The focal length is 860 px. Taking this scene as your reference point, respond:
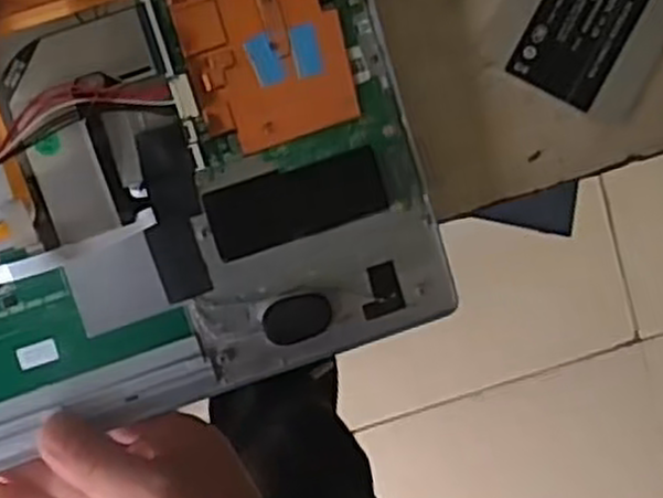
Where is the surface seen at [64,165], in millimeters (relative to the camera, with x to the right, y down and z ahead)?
(-107, -33, 330)

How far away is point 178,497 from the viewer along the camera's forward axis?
13.19 inches

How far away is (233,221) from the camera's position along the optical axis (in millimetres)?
357

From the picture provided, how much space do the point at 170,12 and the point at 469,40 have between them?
135 millimetres

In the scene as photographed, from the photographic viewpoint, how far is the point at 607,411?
1410mm

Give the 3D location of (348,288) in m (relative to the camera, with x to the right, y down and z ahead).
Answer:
(0.005, 0.016, 0.378)

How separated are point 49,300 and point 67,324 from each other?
13mm

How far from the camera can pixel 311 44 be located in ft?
1.114

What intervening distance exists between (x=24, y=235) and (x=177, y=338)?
0.256 ft

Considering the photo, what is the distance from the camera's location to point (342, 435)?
863 mm

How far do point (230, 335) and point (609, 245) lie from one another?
1044mm

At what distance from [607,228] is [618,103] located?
94.2cm

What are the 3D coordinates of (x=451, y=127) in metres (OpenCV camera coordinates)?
(0.050, -0.054, 0.394)

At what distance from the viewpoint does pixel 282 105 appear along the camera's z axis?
344 millimetres

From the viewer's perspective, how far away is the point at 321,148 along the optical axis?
35.5cm

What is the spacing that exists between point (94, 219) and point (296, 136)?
0.089 m

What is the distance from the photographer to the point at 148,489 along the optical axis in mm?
336

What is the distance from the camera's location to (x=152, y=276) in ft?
1.160
